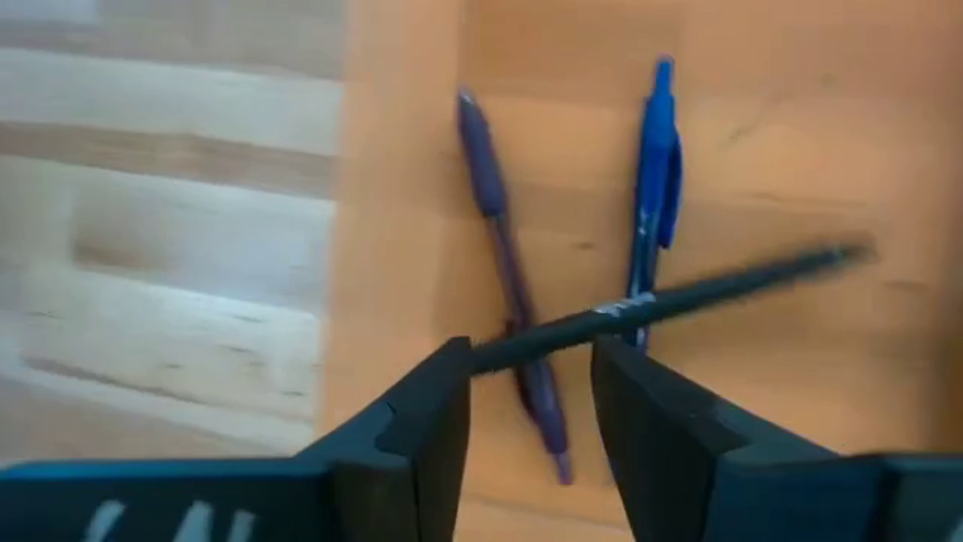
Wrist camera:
The side of the image the black pen at (661, 306) must move toward to reach the purple pen at (509, 282) is the left.
From the camera's view, the hand is located, with respect to the blue pen at (652, 170), on the left.
Sliding the blue pen at (652, 170) over to the black pen at (661, 306) would move it in the image in this vertical direction: down.
